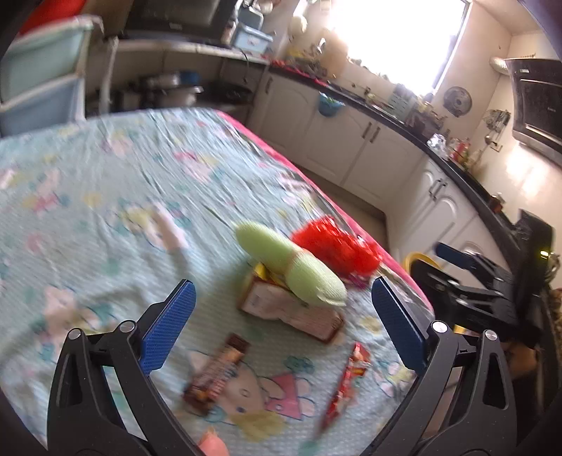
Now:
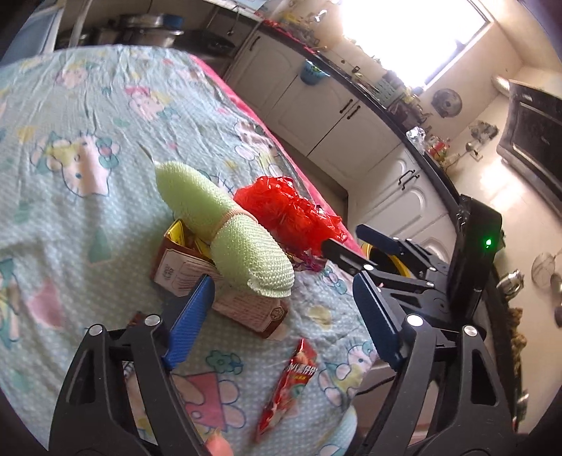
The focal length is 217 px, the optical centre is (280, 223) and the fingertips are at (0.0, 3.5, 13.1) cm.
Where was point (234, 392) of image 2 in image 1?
[307, 387]
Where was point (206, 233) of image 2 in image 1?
[279, 269]
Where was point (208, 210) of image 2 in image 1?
[279, 253]
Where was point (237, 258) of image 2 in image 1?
[307, 284]
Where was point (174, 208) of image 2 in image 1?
[253, 255]
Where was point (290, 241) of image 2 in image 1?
[339, 268]
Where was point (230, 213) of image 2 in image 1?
[296, 253]
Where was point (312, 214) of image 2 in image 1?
[353, 244]
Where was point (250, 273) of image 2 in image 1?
[318, 295]
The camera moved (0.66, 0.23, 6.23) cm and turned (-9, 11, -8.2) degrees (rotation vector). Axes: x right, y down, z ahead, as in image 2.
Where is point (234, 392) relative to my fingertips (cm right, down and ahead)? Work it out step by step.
Same point in image 1: (307, 387)
Lens distortion: large, but it has little effect on this depth
Corrected for the turn = (307, 387) rotated by (9, -11, 8.2) degrees = (245, 338)
Parallax in y = 338 - 392 = -54 px
Pixels from centre = 338 - 223 = 115 px
Depth = (focal length * move down - pixels from centre * move ahead) / parallax = (217 * 0.23 - 115 * 6.23) / (-54) = (49.91 - 716.45) / (-54) = -666.54 / (-54) = 12.3 cm
Right of the camera ≈ -3.5 cm
Down from the camera ≈ 12.7 cm
Offset = (right, down, depth) - fingertips = (-3.5, 12.7, 12.3) - (0.0, 3.5, 13.1) = (-3.5, 9.2, -0.8) cm
Between the fingers? no
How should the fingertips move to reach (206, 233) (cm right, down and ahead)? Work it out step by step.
Same point in image 1: (279, 269)
Lens distortion: too large to triangulate
Depth ≈ 13.3 cm
Right of the camera ≈ -4.7 cm
Down from the camera ≈ 0.7 cm
Offset = (right, down, depth) - fingertips = (-4.7, 0.7, 13.3) - (0.0, 3.5, 13.1) = (-4.7, -2.8, 0.2) cm
Between the fingers? no
